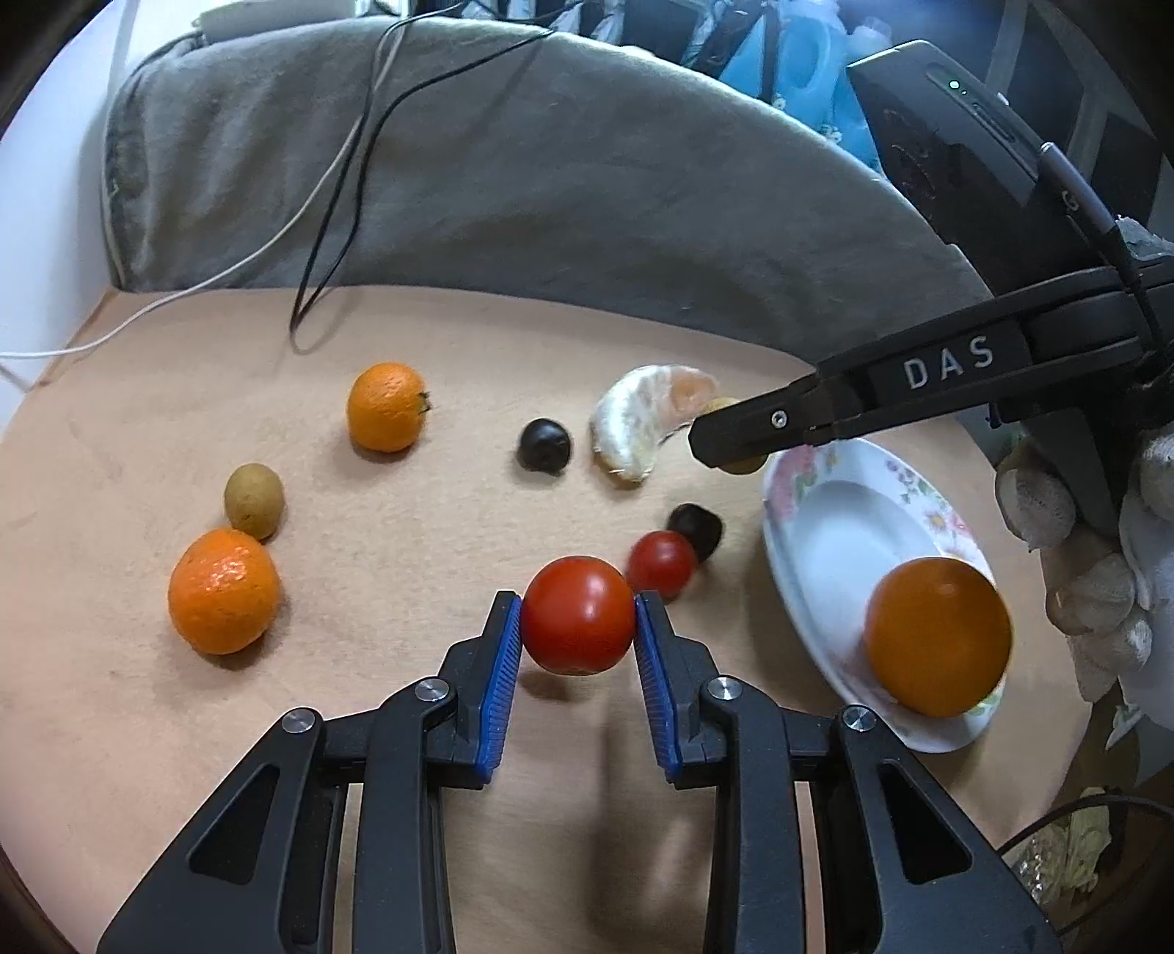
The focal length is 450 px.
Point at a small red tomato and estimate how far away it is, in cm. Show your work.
Position in the image: (577, 607)
Opposite edges: (577, 555), (577, 674)
Size in the image = 674 - 555 = 119 px
Physical size ≈ 3.1 cm
Distance from the camera = focal length × physical size / size in the image = 450 × 3.1 / 119 = 11.7 cm
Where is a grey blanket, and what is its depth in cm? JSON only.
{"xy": [577, 170], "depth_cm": 22.6}
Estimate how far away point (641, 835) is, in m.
0.104
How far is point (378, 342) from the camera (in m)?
0.221
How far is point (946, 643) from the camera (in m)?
0.116
